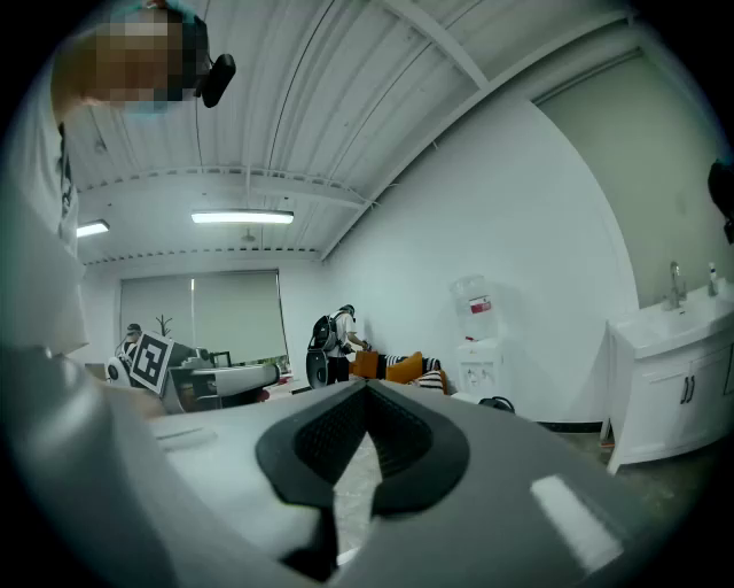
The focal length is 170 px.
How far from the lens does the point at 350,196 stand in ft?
7.268

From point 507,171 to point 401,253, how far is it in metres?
1.329

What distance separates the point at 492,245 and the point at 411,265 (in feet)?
2.896

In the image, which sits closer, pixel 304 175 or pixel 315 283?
pixel 304 175

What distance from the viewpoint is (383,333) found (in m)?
2.325

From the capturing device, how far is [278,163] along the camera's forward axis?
4.977 feet

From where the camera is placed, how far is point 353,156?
1677 mm

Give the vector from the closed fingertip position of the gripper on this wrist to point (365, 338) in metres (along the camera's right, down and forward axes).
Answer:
(-0.018, 0.636, 2.592)

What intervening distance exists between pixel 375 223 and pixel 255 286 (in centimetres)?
264.3

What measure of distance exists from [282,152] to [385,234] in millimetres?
1554

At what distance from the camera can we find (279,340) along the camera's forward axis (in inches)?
123.41

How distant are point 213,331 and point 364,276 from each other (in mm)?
2928

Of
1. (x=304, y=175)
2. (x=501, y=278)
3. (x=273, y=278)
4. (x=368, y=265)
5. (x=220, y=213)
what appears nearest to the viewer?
(x=501, y=278)

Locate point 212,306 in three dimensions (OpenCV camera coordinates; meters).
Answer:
(-2.903, 0.215, 2.646)

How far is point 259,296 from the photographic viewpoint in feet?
10.354

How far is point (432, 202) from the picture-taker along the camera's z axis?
62.57 inches

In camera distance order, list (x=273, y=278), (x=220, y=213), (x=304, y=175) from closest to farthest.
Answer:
(x=220, y=213)
(x=304, y=175)
(x=273, y=278)

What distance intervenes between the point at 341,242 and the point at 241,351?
2.816 m

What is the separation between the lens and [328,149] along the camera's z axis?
1525 millimetres

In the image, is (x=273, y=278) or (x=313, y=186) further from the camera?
(x=273, y=278)

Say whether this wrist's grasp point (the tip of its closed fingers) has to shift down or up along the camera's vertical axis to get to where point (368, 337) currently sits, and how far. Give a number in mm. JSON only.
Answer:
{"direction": "down", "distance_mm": 598}

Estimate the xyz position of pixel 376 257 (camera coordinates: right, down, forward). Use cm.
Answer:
(13.9, -51.9, 241.4)

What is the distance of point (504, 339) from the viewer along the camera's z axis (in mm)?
1105

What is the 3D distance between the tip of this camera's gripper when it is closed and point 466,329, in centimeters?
125.7

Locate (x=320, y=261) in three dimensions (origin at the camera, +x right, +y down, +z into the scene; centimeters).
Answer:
(-108.5, -78.2, 395.9)

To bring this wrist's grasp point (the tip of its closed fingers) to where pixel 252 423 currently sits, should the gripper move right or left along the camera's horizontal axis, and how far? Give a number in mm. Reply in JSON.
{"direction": "left", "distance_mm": 39}

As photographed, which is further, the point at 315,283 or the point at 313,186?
the point at 315,283
